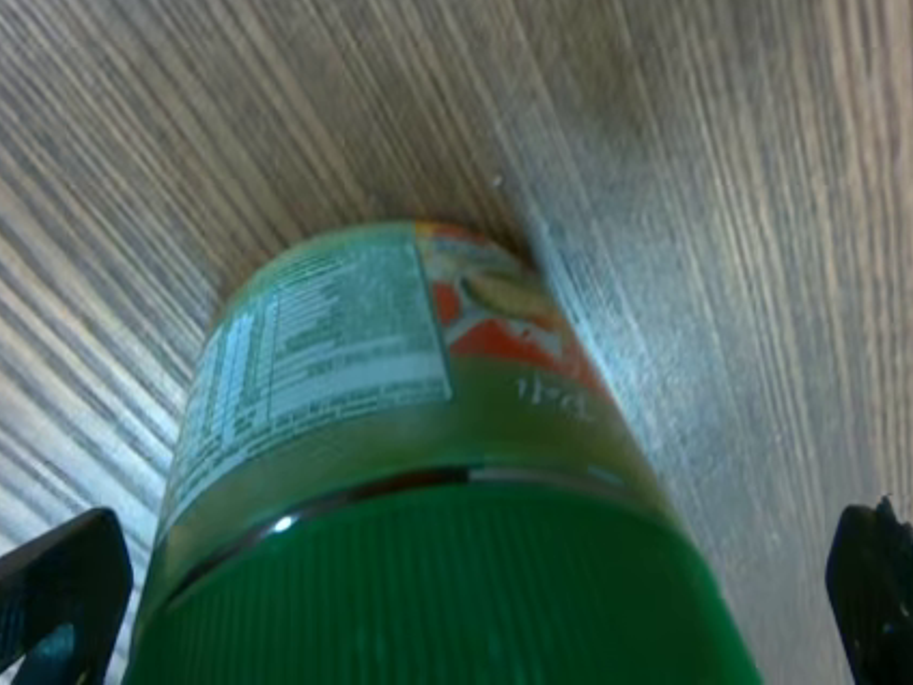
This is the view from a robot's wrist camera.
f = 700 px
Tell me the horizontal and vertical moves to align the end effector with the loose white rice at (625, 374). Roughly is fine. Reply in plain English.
The camera can't see the loose white rice from here.
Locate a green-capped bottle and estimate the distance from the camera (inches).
(395, 406), 3 inches
